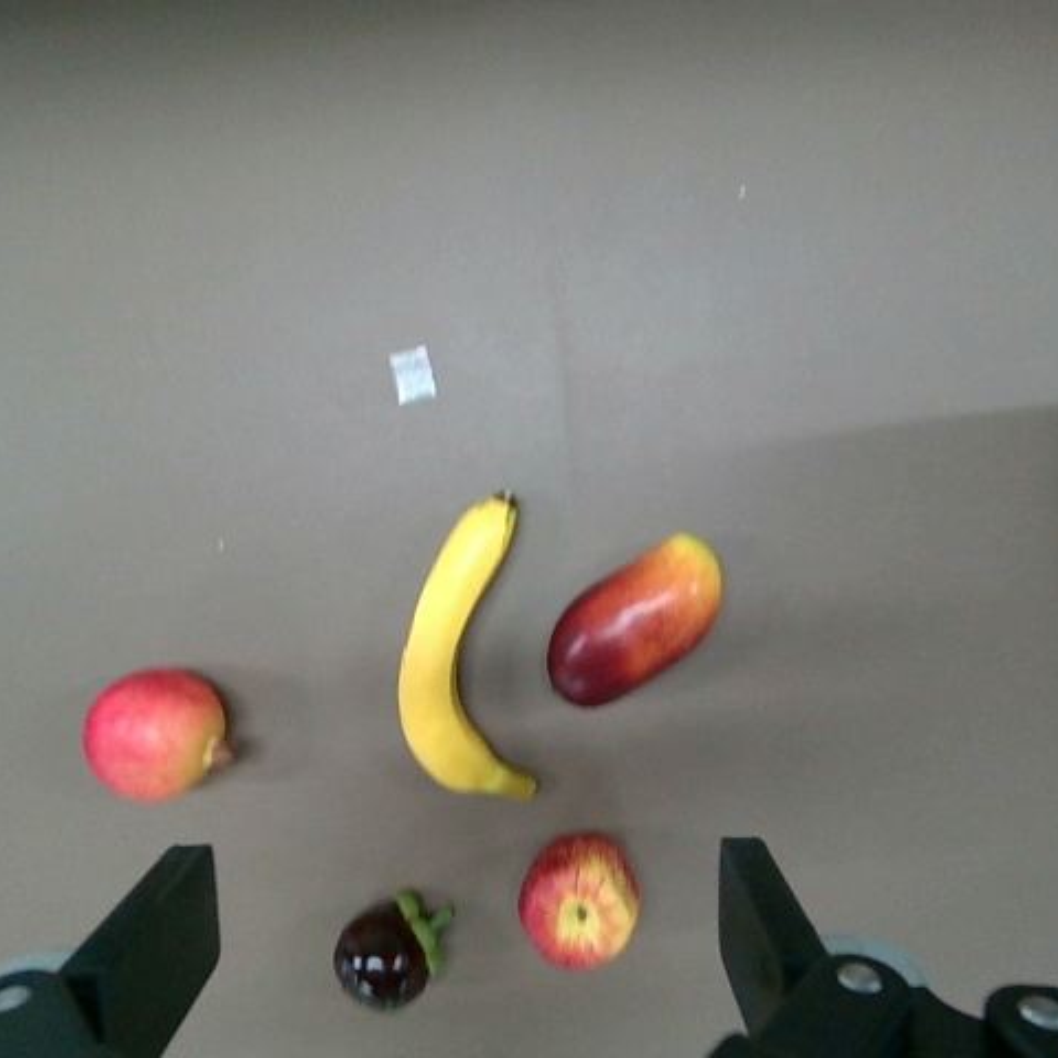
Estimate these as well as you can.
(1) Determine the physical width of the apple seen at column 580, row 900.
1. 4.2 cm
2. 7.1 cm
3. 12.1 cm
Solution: 2
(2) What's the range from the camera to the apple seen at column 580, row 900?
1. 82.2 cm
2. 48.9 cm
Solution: 2
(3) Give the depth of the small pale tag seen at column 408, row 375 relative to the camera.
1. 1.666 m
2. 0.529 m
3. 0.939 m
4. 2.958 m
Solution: 2
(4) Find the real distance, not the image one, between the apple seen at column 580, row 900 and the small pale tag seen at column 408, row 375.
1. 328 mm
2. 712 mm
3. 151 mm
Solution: 1
